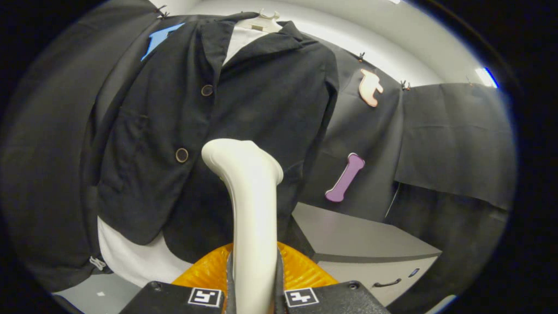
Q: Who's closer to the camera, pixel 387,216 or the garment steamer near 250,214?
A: When pixel 387,216 and the garment steamer near 250,214 are compared by distance to the camera, the closer is the garment steamer near 250,214.
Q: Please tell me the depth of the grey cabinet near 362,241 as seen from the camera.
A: Along the camera's viewing axis, the grey cabinet near 362,241 is 29.8 cm out.
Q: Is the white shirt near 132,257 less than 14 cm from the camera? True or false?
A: False.
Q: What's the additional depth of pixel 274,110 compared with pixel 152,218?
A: Pixel 274,110 sits deeper in the scene than pixel 152,218, by 8.6 cm.
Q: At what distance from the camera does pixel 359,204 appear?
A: From the look of it, pixel 359,204 is 91.1 cm from the camera.
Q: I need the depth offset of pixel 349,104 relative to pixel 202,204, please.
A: Subtracting the depth of pixel 202,204 from that of pixel 349,104 gives 62.2 cm.
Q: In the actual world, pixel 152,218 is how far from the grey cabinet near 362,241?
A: distance from pixel 152,218 to the grey cabinet near 362,241 is roughly 39.8 cm
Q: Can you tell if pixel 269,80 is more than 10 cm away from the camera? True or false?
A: True.
